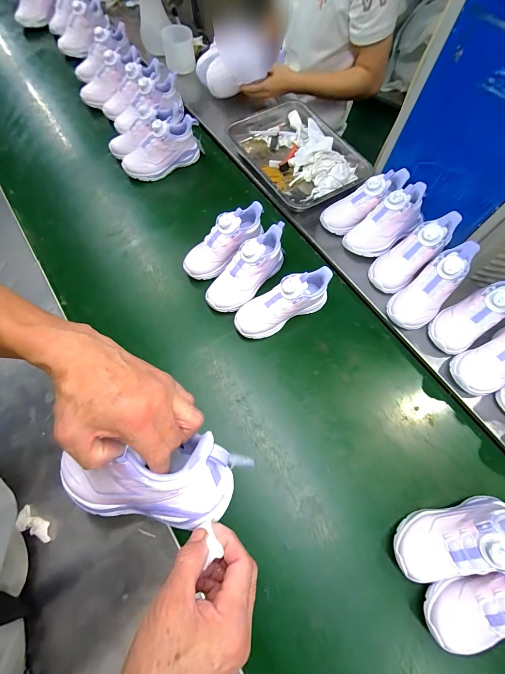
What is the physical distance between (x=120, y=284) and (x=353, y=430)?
612mm

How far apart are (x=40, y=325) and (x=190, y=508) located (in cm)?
21.9

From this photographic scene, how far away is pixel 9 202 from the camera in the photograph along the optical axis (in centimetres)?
78.1

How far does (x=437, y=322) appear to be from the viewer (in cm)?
59.1

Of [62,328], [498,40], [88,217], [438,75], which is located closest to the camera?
[62,328]

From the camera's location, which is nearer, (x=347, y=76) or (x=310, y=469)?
(x=310, y=469)

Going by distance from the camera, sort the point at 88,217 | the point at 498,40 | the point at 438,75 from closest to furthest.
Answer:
the point at 498,40
the point at 438,75
the point at 88,217

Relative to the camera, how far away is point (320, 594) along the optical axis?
0.471m

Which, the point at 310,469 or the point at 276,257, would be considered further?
the point at 276,257

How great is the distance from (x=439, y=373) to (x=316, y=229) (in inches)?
16.66

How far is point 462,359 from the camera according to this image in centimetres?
55.8

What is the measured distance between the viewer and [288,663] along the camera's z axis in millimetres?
433

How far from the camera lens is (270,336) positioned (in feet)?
2.075

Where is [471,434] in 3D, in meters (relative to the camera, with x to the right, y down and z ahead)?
(0.435, 0.193, 0.573)

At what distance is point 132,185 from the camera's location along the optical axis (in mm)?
852

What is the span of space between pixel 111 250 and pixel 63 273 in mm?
127

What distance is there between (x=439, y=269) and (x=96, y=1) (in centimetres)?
168.6

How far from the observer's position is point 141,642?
0.652 feet

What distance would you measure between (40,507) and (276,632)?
0.427 meters

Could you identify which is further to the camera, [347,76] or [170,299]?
[347,76]

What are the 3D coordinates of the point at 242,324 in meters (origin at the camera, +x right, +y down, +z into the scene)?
(-0.022, -0.027, 0.605)

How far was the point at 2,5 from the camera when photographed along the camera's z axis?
4.625 feet

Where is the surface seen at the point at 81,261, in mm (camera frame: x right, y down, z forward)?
(-428, -189, 724)
